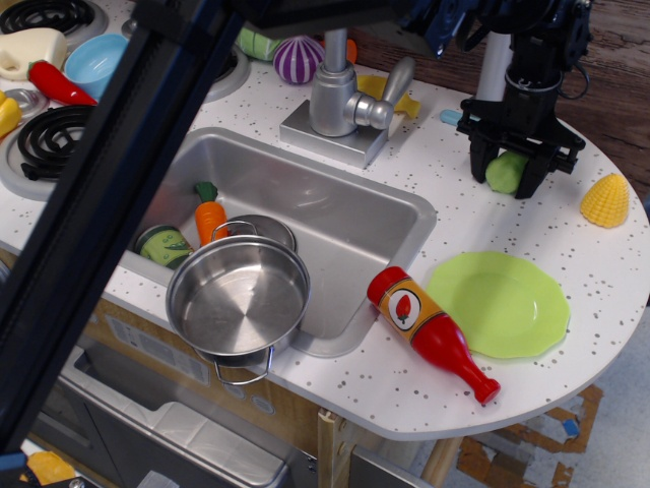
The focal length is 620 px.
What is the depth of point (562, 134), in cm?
47.8
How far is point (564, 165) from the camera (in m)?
0.48
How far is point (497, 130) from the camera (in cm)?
51.1
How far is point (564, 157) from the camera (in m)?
0.49
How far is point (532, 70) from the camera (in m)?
0.44
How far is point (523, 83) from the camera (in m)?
0.45
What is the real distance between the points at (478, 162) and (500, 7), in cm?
21.0
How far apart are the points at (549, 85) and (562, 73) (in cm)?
3.4
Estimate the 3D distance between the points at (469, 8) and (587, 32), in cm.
17.2
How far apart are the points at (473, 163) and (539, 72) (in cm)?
10.5
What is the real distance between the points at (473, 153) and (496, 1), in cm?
20.5
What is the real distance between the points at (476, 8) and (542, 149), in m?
0.21
